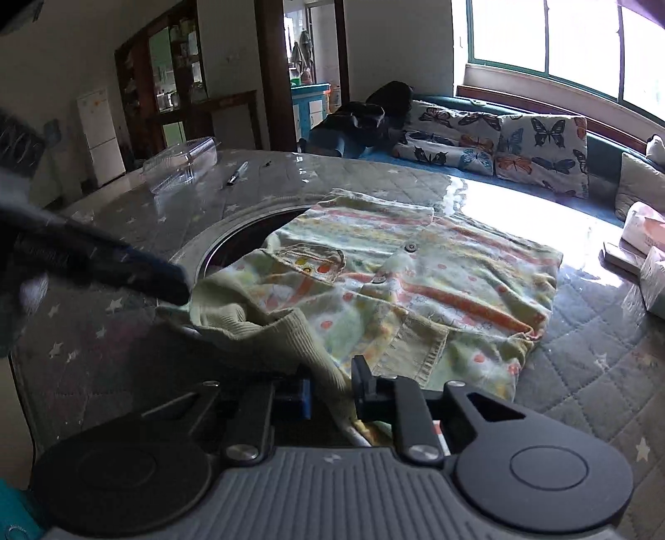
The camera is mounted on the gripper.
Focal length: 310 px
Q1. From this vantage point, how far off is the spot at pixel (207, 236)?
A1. 400mm.

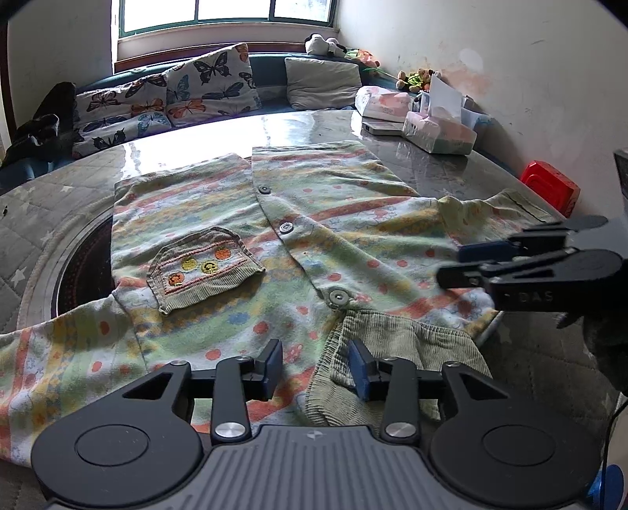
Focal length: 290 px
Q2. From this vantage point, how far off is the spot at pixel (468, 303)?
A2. 207mm.

